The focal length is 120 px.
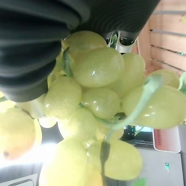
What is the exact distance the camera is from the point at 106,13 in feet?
0.229

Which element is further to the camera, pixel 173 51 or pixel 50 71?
pixel 173 51

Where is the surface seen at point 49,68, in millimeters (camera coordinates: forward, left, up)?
(64, 23, 13)

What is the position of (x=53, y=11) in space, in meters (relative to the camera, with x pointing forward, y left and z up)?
(0.043, 0.014, 0.028)

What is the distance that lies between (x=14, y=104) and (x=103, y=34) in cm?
8.9

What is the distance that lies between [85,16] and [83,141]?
0.074 metres

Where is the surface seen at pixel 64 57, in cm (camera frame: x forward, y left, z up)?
(8.0, 1.9, 2.4)

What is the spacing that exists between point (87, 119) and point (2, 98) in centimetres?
7.7

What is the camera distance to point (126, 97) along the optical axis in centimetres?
8.8

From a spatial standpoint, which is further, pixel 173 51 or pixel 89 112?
pixel 173 51

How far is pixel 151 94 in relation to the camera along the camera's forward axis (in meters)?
0.077

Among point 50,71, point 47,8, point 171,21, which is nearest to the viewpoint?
point 47,8

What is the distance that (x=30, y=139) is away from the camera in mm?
85

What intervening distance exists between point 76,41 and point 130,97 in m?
0.050

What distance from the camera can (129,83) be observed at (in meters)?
0.091

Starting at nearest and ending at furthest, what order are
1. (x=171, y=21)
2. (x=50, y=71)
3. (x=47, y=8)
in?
1. (x=47, y=8)
2. (x=50, y=71)
3. (x=171, y=21)

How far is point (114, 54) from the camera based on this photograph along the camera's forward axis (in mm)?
73

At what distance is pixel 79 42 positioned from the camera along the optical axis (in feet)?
0.263

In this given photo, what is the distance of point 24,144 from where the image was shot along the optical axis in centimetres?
8.2

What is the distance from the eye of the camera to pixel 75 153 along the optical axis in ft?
0.249

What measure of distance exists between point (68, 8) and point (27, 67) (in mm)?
29

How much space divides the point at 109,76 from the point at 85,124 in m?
0.035

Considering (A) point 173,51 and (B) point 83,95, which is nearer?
(B) point 83,95
